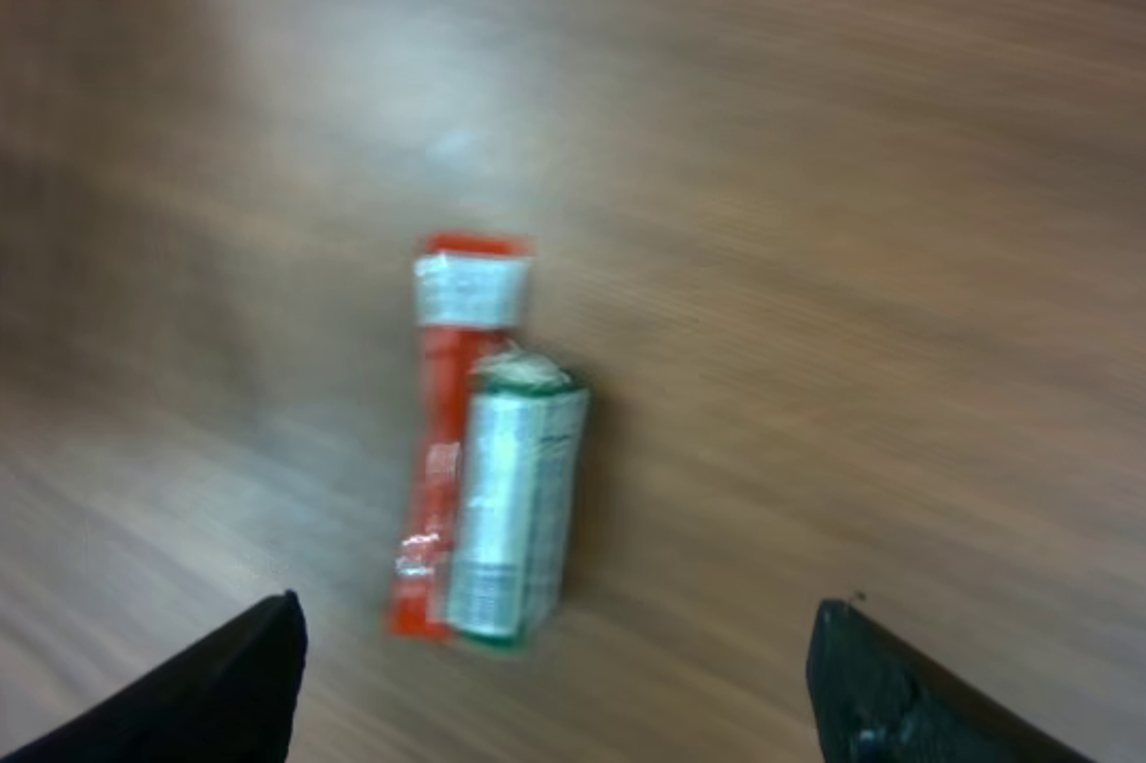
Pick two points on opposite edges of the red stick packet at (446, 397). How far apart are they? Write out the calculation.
True size ≈ 15.9 cm
Edge pixels: (402, 635), (477, 236)
Apparent size = √((477 − 402)² + (635 − 236)²) = 406 px
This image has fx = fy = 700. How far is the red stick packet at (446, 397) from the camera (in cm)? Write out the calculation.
Distance from the camera = focal length × true size ÷ apparent size = 700 × 15.9 ÷ 406 = 27.4 cm
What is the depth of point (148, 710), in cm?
6.2
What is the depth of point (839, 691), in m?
0.086
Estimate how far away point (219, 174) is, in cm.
29.2
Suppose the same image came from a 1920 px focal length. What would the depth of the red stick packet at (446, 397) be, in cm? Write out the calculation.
Distance from the camera = focal length × true size ÷ apparent size = 1920 × 15.9 ÷ 406 = 75.2 cm
